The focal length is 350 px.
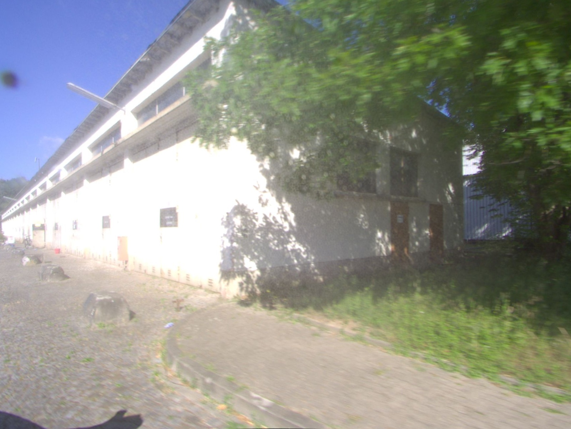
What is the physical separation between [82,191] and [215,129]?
1588 centimetres

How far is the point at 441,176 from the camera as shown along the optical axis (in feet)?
38.5

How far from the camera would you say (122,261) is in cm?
1165

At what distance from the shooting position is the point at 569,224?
9796 mm

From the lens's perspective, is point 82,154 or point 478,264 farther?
point 82,154

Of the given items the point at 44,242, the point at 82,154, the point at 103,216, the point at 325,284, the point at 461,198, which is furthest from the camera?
the point at 44,242

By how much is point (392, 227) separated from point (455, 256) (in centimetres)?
392

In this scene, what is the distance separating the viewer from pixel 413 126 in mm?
2624

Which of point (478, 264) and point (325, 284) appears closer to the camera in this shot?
point (325, 284)

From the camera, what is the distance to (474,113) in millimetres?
3363

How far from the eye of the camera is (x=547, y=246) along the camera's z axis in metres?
10.1

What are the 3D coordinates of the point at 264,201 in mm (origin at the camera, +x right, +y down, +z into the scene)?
(-400, -243, 6813)

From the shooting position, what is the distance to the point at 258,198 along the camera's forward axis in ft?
22.0

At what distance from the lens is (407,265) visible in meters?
10.2

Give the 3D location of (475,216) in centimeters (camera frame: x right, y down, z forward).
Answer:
(1166, 13, 2184)

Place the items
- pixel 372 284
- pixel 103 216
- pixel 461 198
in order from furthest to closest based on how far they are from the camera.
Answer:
pixel 103 216 → pixel 461 198 → pixel 372 284

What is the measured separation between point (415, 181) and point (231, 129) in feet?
29.5

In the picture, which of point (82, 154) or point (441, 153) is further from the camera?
point (82, 154)

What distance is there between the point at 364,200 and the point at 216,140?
5837 millimetres

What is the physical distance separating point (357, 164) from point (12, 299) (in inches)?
287

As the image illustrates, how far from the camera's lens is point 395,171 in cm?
1174

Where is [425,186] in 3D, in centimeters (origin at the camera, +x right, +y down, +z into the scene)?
(432, -82, 1100)

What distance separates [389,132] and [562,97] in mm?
1344
